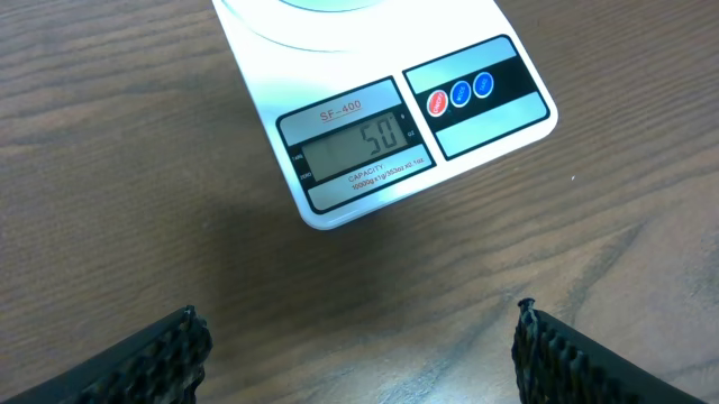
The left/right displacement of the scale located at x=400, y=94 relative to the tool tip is 0.8 in right.
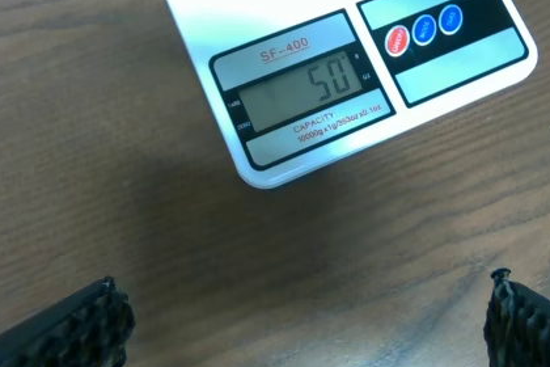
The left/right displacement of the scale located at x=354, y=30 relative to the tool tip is 0.8 in right.
